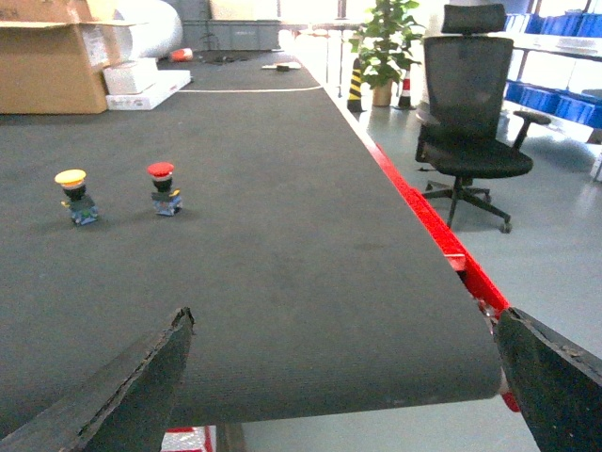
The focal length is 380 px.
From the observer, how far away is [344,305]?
1.423 ft

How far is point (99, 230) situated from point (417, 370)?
19.13 inches

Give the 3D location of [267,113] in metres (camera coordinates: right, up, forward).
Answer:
(-0.126, 0.385, 1.192)

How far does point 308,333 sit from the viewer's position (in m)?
0.398

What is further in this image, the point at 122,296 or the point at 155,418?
the point at 122,296

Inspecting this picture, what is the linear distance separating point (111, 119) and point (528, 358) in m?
1.270

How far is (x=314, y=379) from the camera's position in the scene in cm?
36.8

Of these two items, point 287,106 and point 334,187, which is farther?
point 287,106

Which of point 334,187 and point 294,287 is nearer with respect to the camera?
point 294,287

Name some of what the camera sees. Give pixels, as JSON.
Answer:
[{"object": "black office chair", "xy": [470, 123]}]

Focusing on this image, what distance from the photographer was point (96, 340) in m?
0.386

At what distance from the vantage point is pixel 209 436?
3.084 feet

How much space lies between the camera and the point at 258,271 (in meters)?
0.487

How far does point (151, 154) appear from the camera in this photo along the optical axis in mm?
870

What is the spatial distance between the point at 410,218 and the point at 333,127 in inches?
21.07

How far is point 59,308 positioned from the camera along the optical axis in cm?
42.4

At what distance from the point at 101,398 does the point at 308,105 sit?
1.291m

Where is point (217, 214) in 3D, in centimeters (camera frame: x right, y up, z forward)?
(-14.7, 3.5, 62.1)
